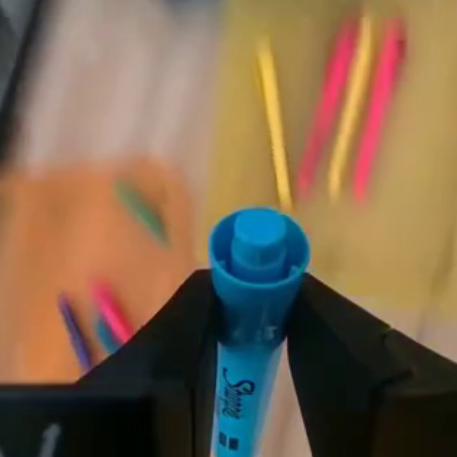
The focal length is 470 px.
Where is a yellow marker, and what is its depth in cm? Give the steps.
Position in the image: (360, 73)
Endpoints: (333, 201), (371, 21)
Size in pixels = sqrt((371 - 333)**2 + (201 - 21)**2) = 184 px
True size ~ 14.2 cm
Distance = focal length * true size / size in pixels = 470 * 14.2 / 184 = 36.3 cm
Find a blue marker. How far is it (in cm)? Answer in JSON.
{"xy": [260, 247], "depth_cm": 8.1}
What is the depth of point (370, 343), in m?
0.069
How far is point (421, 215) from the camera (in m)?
0.352
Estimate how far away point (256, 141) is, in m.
0.384
